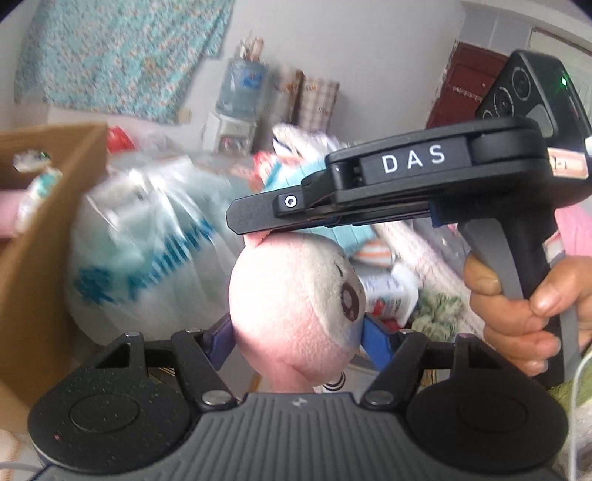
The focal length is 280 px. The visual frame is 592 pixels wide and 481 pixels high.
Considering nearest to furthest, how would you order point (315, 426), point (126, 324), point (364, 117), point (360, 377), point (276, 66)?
point (315, 426), point (126, 324), point (360, 377), point (276, 66), point (364, 117)

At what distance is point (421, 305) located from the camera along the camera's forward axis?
32.8 cm

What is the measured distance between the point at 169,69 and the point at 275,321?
1833mm

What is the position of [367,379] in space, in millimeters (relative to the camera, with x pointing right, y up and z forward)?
(70, -130, 260)

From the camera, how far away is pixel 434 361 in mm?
86

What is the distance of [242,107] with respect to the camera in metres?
1.528

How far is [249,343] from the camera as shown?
12.3 cm

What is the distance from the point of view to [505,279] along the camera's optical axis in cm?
11.4

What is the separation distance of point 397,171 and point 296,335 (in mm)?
78

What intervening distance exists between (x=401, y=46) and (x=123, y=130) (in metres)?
2.207

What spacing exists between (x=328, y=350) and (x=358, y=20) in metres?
2.285

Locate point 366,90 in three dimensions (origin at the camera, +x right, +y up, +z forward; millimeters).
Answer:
(523, 1279, 1880)

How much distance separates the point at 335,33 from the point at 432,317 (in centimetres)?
203.4

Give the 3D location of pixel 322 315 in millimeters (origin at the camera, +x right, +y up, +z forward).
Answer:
(10, -27, 120)

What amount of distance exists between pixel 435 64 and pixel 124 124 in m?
2.653

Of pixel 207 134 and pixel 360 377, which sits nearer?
pixel 360 377

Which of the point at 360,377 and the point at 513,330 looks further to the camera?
the point at 360,377

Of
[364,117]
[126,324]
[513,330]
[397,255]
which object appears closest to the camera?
[513,330]

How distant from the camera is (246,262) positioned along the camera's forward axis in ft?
0.427

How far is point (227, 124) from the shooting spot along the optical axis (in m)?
1.539

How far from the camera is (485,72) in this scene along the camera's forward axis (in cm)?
181.4

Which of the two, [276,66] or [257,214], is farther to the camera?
[276,66]

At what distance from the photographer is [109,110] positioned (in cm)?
124.6
